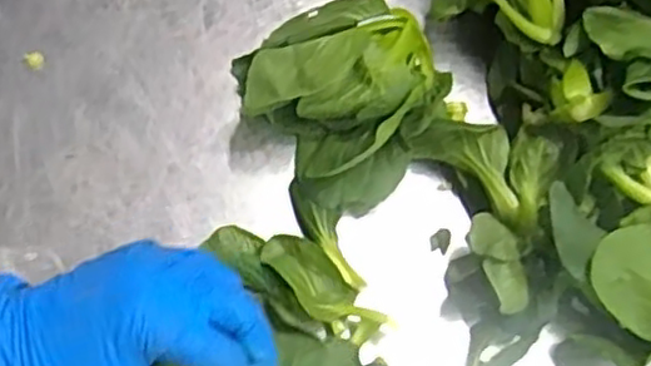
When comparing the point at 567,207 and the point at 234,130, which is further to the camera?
the point at 234,130

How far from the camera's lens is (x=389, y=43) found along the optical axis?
19.16 inches

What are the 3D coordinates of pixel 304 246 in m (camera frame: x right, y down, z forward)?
(-0.011, 0.034, 0.452)

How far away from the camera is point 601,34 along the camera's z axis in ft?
1.46

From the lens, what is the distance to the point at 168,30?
1.683 feet

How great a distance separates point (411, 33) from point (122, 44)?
177 millimetres

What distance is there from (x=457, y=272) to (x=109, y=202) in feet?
0.66

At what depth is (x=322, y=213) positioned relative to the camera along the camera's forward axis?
46.6 centimetres

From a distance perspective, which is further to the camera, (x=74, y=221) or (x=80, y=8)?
(x=80, y=8)

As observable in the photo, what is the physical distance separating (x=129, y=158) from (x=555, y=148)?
24.0 centimetres

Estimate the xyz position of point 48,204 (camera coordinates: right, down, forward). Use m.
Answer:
(-0.157, 0.012, 0.464)

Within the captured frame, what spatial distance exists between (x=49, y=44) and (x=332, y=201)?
0.20 m

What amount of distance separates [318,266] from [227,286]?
10.7 centimetres

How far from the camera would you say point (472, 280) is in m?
0.45

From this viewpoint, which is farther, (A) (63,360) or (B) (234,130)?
(B) (234,130)

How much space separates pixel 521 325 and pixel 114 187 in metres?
0.24

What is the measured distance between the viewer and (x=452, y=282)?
459 mm

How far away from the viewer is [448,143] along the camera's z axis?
0.47 m

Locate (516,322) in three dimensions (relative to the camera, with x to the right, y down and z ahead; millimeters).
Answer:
(101, 74, 446)

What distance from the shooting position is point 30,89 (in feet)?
1.61

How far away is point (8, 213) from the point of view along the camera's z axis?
46.1cm

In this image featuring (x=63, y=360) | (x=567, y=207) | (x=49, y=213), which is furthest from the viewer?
(x=49, y=213)

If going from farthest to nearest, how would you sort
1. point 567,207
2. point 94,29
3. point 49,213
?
point 94,29 > point 49,213 > point 567,207
